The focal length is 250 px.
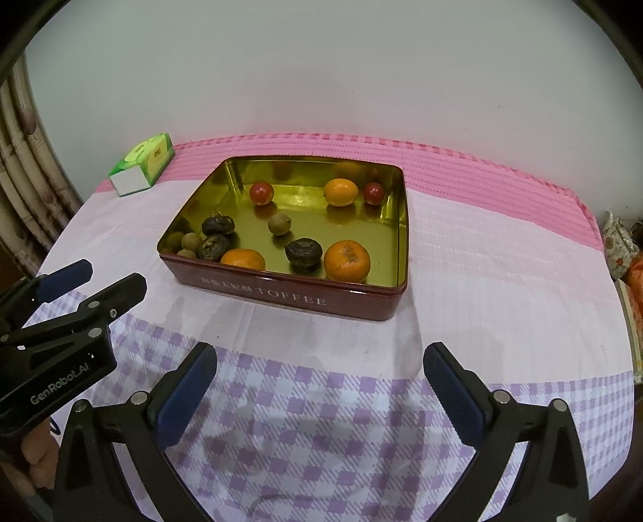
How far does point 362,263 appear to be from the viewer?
20.7cm

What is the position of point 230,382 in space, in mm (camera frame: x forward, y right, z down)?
(182, -74, 91)

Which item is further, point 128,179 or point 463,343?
point 128,179

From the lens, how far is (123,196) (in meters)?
0.37

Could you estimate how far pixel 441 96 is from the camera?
307 mm

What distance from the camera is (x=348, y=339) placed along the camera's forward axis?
20.2 cm

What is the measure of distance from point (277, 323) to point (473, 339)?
0.18m

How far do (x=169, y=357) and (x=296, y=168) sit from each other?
26.5 cm

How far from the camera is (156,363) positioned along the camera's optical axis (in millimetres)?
189

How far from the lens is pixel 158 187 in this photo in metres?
0.36

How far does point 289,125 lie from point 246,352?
1.356 feet

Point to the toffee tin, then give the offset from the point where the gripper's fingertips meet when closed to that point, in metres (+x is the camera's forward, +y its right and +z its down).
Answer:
[289, 295], offset (0.073, -0.026, -0.018)

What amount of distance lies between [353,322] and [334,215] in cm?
13.6

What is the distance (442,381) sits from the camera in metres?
0.09

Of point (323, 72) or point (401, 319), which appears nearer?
point (401, 319)

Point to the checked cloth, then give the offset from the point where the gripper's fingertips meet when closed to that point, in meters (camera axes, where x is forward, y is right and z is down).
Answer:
(322, 422), offset (0.034, 0.000, 0.077)

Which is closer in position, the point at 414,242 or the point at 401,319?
the point at 401,319

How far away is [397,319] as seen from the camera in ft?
0.69

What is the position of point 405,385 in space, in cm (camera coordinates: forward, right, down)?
(17.1, 6.6, 8.8)
